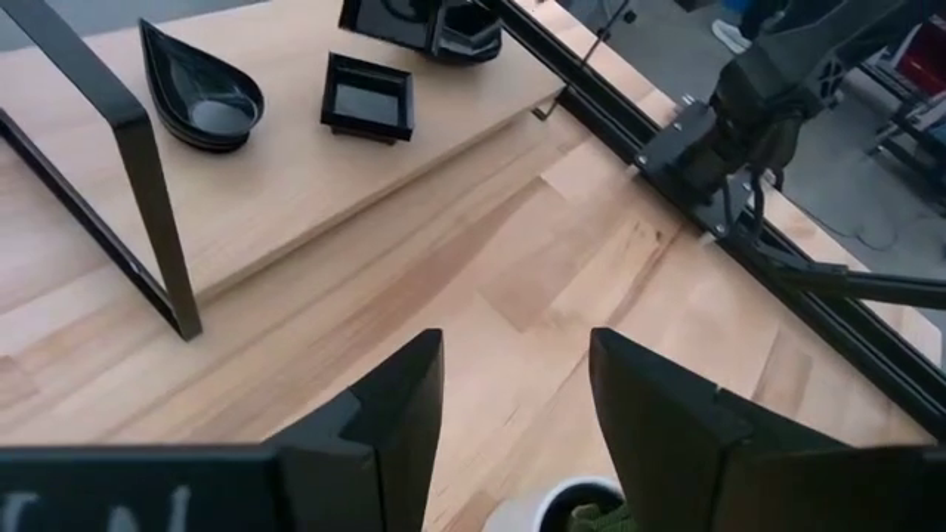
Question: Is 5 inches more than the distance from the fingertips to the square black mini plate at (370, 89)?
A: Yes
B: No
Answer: B

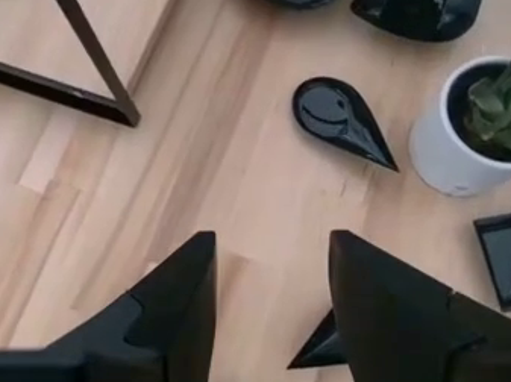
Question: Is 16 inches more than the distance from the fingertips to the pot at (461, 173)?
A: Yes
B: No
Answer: A

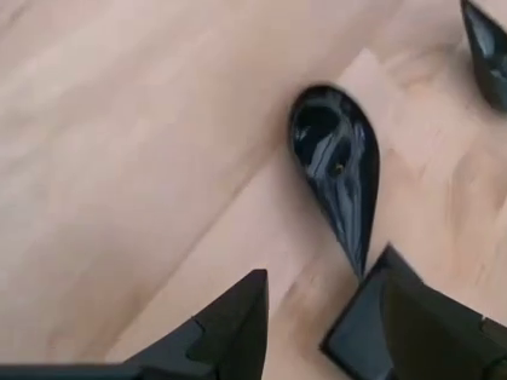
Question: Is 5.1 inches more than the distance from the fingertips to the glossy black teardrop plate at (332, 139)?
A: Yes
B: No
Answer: A

